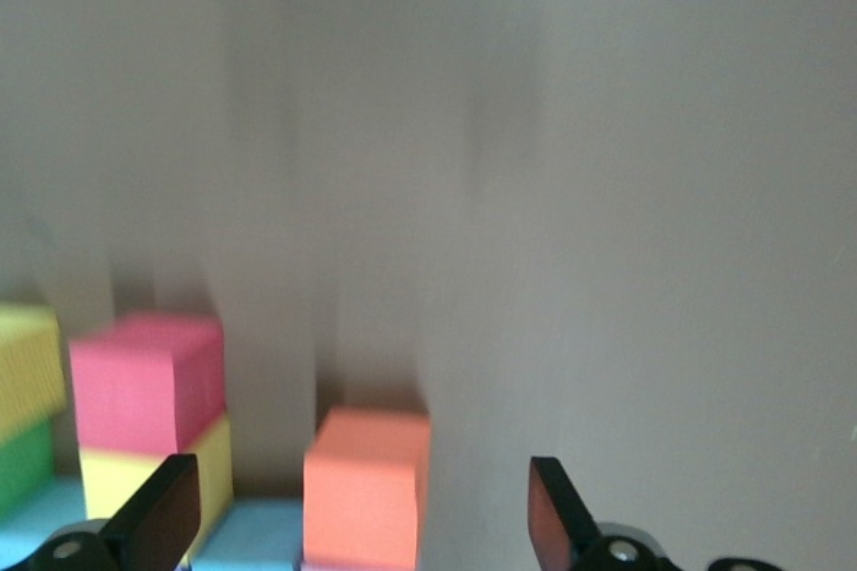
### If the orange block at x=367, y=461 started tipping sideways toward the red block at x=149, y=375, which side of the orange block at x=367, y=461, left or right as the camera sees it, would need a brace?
Left

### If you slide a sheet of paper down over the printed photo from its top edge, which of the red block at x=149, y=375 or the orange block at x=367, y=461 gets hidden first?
The red block

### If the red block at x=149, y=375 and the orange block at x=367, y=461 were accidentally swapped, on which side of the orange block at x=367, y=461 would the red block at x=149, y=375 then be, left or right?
Right

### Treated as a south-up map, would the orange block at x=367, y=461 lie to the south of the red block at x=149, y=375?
No

